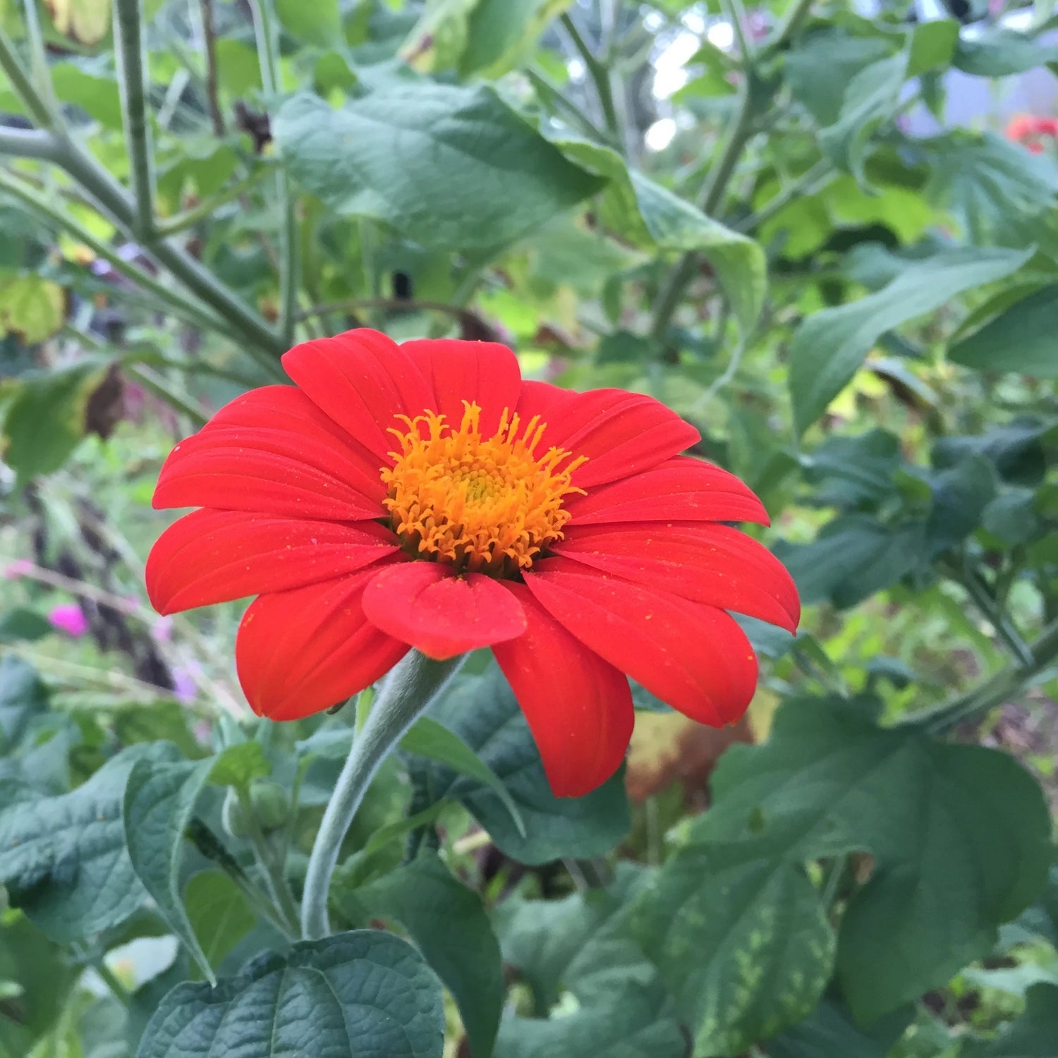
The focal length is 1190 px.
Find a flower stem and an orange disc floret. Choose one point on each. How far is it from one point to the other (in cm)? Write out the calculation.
Flower stem: pixel (363, 769), depth ≈ 13.8 cm
Orange disc floret: pixel (477, 491), depth ≈ 15.7 cm
Offset across the image ≈ 3.5 cm
Depth offset = 15.7 − 13.8 = 1.9 cm
Distance = √(offset across the image² + depth offset²) = √(3.5² + 1.9²) = 4.0 cm
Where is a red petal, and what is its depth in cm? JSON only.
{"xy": [253, 556], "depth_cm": 12.9}
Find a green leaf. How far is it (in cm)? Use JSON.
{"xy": [433, 162], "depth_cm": 18.1}
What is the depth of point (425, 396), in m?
0.170
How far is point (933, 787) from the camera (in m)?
0.209
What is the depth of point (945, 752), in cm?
21.3
